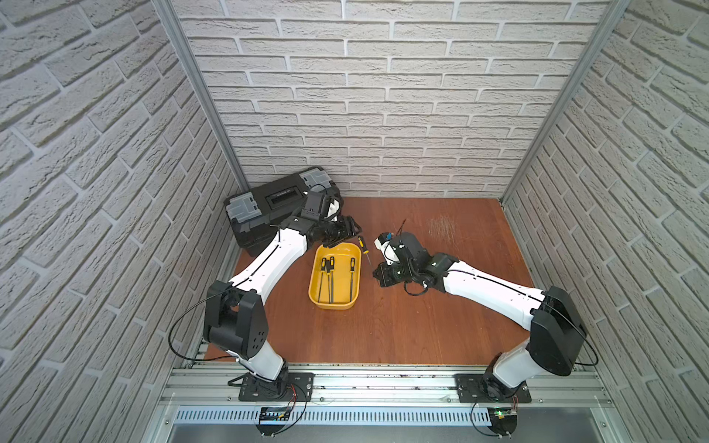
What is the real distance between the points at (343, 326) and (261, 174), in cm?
74.0
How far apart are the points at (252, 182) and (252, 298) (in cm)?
87.4
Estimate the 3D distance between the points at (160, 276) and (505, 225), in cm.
123.9
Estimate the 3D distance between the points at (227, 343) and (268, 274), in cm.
13.1
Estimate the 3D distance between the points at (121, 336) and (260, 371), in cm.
33.6
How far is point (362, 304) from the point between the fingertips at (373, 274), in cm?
14.8
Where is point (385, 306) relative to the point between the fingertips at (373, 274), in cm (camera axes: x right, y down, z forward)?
4.6, 12.3, 8.5
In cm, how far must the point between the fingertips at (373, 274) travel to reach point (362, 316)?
16.5
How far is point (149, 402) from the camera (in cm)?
69.9
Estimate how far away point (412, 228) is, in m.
1.137
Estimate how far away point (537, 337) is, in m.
0.445
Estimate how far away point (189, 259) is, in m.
0.845
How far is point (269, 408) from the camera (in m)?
0.731
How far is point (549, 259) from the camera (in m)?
0.975
